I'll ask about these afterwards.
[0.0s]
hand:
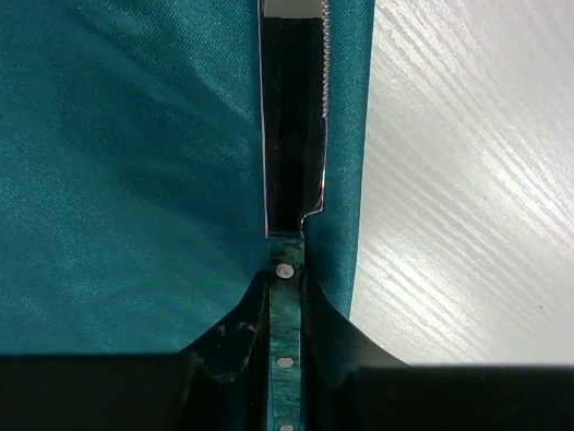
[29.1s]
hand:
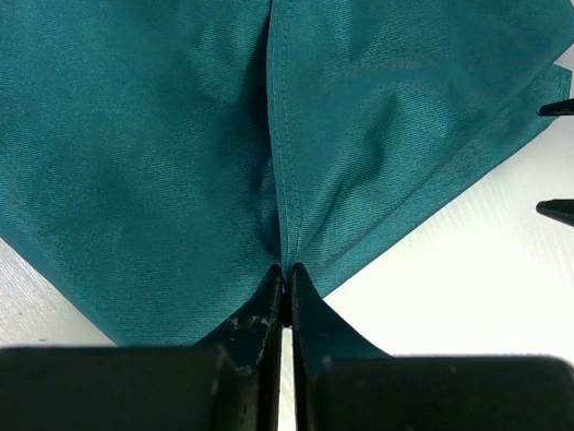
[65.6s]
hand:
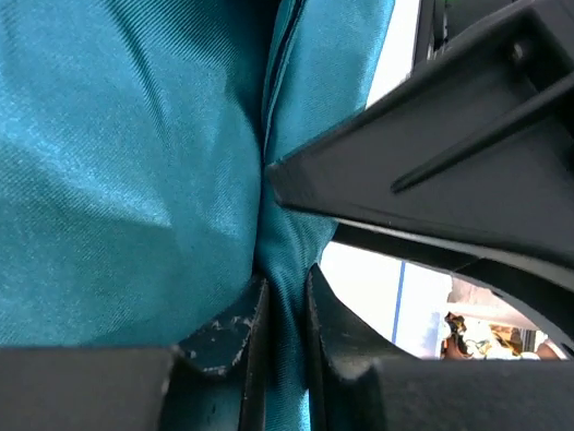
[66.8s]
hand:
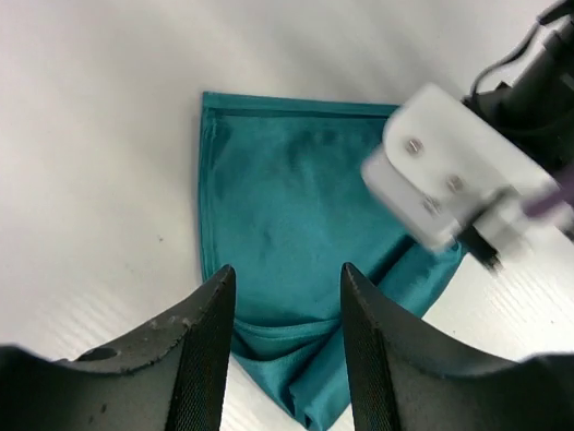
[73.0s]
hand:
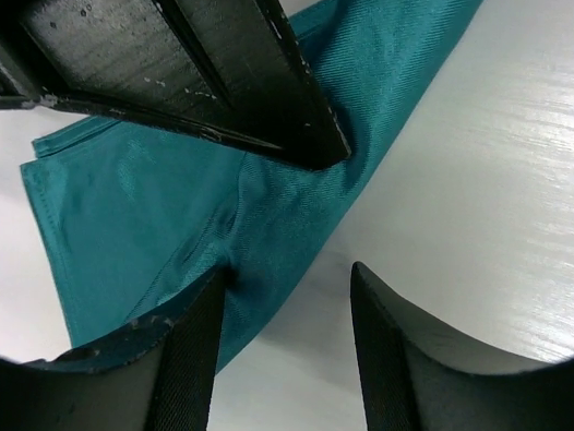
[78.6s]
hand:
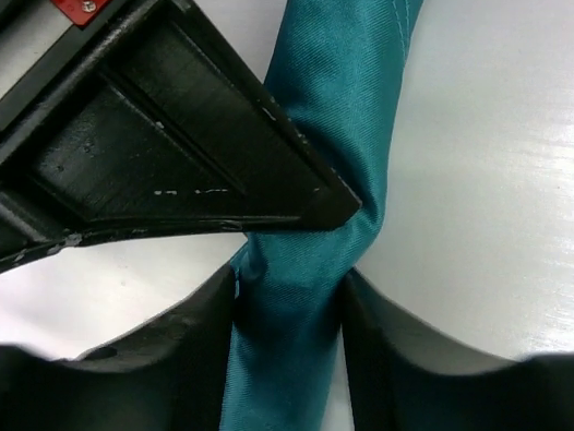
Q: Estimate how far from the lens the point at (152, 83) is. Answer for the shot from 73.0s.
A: 4.2 inches
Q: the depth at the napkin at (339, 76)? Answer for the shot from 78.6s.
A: 4.8 inches
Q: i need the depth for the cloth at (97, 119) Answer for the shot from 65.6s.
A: 3.5 inches
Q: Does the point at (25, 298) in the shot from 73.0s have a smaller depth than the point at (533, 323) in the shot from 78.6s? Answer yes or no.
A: No
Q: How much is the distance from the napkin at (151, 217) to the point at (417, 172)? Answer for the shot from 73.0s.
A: 4.6 inches
